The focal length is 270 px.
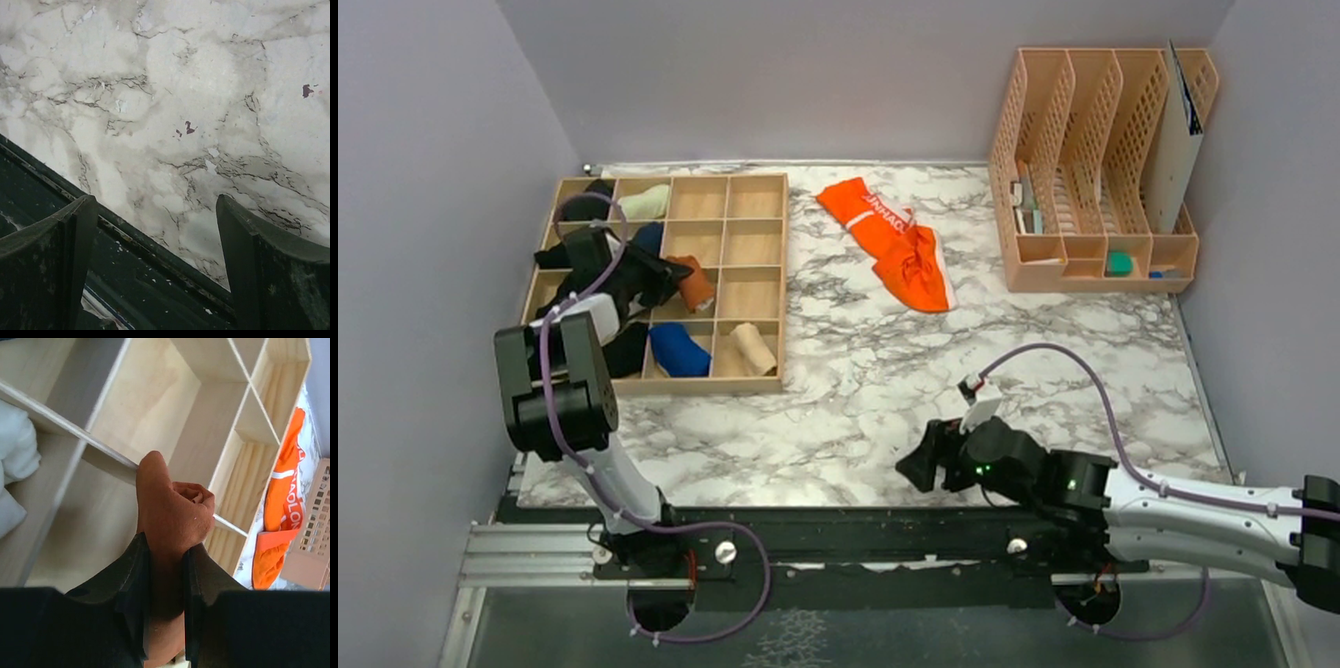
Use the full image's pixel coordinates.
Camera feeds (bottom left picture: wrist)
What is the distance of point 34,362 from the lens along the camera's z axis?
0.452 ft

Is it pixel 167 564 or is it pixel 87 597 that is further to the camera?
pixel 167 564

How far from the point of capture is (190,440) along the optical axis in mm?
224

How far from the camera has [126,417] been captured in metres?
0.187

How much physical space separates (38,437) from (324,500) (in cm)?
66.5

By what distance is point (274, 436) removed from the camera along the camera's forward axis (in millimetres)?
277

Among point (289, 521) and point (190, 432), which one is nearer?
point (190, 432)

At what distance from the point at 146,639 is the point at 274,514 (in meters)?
0.403

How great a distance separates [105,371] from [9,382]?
4.8cm

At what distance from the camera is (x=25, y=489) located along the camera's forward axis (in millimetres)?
128

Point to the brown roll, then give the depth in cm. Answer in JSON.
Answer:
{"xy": [169, 513], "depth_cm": 12.0}

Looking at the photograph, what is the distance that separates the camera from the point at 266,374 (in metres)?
0.323

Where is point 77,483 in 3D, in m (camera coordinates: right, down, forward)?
(-0.054, -0.012, 0.171)

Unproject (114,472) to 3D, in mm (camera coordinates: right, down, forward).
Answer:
(-32, -19, 174)

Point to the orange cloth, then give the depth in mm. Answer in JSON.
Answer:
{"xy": [281, 513], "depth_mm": 467}

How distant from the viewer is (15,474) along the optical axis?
0.405ft

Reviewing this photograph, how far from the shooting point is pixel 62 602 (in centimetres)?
3.8

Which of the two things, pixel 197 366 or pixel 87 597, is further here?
pixel 197 366

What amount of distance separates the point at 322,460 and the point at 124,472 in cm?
65.9
